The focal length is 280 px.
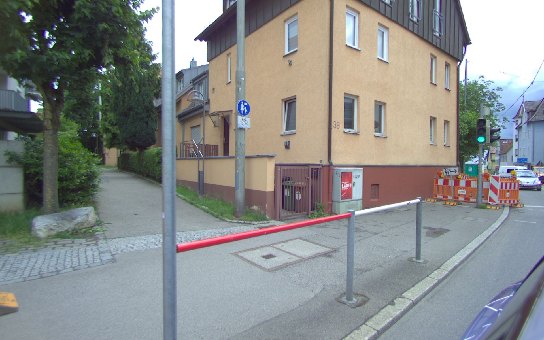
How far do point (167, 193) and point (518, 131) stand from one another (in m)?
77.7

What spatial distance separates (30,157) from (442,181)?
14.5 metres

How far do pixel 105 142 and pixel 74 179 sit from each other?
15212 millimetres

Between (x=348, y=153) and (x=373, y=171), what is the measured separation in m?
1.48

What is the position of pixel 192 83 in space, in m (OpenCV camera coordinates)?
(-0.41, -0.43, 1.52)

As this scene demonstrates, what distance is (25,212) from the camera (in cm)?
601

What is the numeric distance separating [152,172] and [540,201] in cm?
1860

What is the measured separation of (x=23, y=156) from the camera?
6.65 meters

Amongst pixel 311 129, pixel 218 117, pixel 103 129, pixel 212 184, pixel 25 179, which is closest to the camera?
pixel 25 179

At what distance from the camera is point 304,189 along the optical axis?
8.48 meters

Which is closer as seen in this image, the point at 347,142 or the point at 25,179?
the point at 25,179

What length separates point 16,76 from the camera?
18.0 ft

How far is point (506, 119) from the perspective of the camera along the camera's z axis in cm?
1972

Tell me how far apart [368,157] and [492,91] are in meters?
16.4

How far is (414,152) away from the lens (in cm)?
1174

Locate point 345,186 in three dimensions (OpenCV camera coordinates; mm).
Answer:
(2349, 593, 8595)

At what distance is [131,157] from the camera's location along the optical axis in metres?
18.8

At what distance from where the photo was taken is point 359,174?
8997 millimetres

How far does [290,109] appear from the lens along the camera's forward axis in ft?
34.3

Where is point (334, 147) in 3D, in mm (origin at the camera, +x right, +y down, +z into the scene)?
(2094, -580, 8875)

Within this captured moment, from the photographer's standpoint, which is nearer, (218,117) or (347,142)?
(347,142)

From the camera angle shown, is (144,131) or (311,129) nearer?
(311,129)

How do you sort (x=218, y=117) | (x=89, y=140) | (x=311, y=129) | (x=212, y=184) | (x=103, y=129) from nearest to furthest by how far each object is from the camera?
(x=311, y=129)
(x=212, y=184)
(x=218, y=117)
(x=103, y=129)
(x=89, y=140)
